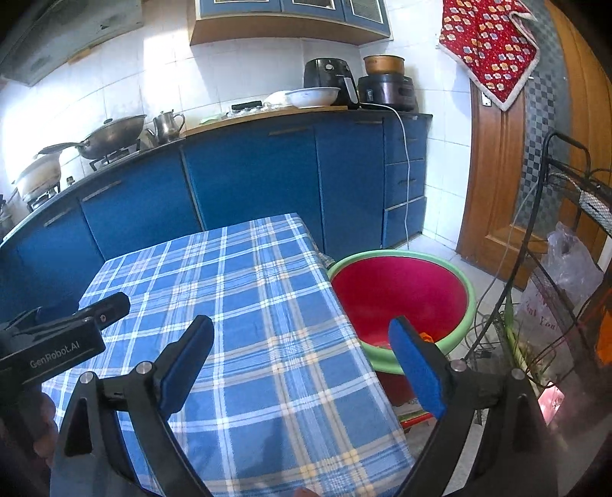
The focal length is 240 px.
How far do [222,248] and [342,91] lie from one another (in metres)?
0.912

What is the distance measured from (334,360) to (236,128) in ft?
2.288

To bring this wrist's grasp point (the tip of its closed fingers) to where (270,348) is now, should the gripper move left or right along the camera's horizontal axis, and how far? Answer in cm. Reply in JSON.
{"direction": "left", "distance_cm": 3.9}

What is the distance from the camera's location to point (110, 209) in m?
0.537

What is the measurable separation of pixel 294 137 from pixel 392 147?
54.2 centimetres

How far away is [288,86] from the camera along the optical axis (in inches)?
43.21

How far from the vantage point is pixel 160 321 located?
0.996ft

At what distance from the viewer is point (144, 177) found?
1.849 ft

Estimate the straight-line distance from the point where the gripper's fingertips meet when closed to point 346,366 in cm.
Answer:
12.9

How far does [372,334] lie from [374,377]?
1.075 feet

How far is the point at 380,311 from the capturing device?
1.593ft

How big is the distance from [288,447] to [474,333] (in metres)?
0.964

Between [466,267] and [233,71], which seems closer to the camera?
[233,71]

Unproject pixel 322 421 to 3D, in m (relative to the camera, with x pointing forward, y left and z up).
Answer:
(0.173, -0.017, -0.154)

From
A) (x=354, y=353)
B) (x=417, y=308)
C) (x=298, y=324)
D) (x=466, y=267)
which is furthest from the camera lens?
(x=466, y=267)

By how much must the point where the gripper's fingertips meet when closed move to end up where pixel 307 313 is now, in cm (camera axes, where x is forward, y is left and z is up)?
(16.4, -0.4, -4.1)

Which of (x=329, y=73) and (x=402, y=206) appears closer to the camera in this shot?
(x=329, y=73)

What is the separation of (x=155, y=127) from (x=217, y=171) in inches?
21.30

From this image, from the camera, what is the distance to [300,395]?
0.200 metres

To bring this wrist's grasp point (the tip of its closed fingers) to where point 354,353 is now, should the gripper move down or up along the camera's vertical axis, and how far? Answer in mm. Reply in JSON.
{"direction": "down", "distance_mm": 72}

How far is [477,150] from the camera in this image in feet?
2.708

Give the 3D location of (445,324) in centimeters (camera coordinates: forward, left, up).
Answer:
(36.7, -26.5, -13.4)

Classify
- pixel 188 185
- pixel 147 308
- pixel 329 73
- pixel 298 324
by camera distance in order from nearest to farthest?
pixel 298 324, pixel 147 308, pixel 188 185, pixel 329 73

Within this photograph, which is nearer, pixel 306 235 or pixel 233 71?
pixel 306 235

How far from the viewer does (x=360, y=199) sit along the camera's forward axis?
1044 millimetres

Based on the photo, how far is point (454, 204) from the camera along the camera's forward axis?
1.152 meters

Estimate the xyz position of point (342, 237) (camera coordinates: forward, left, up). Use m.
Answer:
(1.093, -0.184, 0.073)
